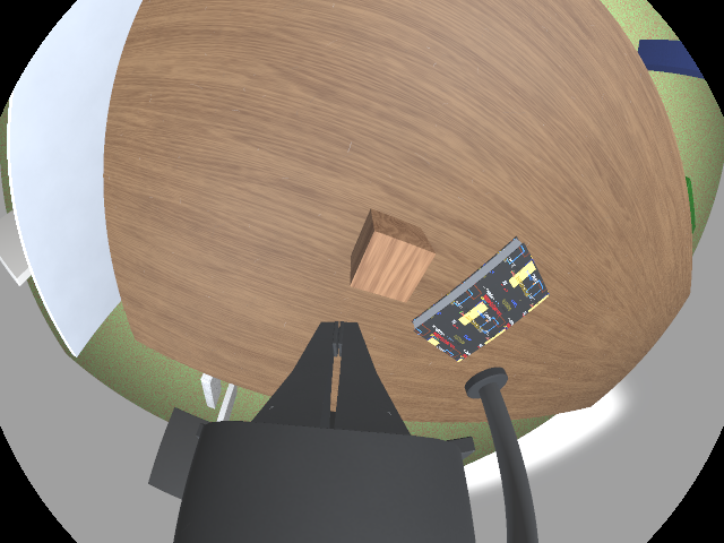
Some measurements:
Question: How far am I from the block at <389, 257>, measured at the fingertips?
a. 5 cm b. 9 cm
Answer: b. 9 cm

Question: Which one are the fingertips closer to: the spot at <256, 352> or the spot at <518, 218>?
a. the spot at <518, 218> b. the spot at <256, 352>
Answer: a. the spot at <518, 218>

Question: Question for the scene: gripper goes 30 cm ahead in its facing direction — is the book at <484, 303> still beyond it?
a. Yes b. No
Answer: b. No

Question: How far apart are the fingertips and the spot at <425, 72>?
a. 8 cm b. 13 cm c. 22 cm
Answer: c. 22 cm

